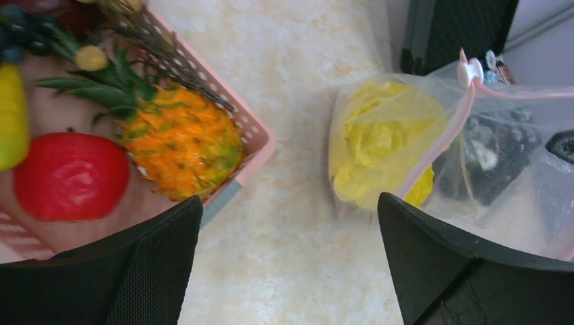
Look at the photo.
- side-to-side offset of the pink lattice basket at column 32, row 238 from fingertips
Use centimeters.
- Left 20.2 centimeters
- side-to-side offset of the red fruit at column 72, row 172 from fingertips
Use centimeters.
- Left 16.4 centimeters
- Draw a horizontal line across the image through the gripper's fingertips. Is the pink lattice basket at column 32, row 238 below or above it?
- Below
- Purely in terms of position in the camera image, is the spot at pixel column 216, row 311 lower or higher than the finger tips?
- Lower
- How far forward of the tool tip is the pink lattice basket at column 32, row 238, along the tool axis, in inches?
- 0.7 inches
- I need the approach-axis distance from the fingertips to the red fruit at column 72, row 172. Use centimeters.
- 5.2 centimeters
